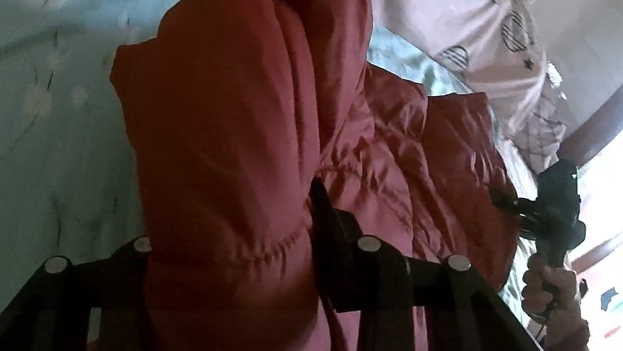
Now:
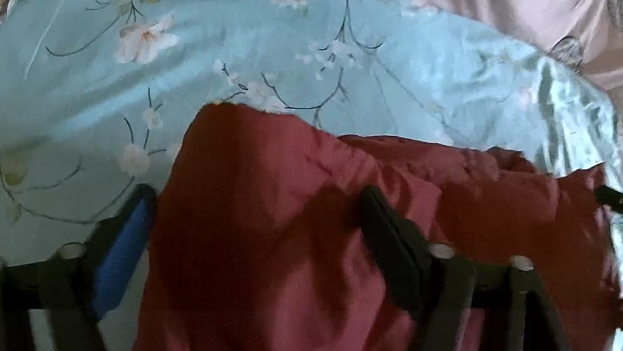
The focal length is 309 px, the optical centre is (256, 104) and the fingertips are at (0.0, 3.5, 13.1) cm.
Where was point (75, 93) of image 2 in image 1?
out of view
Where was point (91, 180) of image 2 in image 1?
out of view
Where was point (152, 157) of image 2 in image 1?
[55, 99]
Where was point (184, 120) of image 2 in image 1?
[88, 66]
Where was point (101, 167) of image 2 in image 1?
[4, 106]
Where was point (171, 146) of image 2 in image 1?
[74, 90]
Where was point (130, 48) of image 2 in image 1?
out of view
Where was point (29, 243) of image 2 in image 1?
out of view
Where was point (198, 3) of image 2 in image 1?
out of view
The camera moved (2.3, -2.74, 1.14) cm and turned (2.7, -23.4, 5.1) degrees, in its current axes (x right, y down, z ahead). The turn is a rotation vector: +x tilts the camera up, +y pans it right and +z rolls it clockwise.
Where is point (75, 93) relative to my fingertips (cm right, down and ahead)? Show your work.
Match in image 1: out of view, so can't triangulate
Estimated depth ~ 26.6 cm
Right of the camera ~ -17.7 cm
Down from the camera ~ -1.2 cm
From the fingertips = (right, down, depth) - fingertips = (-17.7, -1.2, 26.6) - (0.0, 3.5, 13.1) = (-17.7, -4.7, 13.5) cm
Is that point where the fingertips would close? no
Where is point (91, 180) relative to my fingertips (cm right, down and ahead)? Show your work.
Match in image 1: out of view, so can't triangulate
Estimated depth ~ 22.7 cm
Right of the camera ~ -13.8 cm
Down from the camera ~ 6.4 cm
From the fingertips = (right, down, depth) - fingertips = (-13.8, 6.4, 22.7) - (0.0, 3.5, 13.1) = (-13.8, 2.9, 9.6) cm
Is that point where the fingertips would close? no
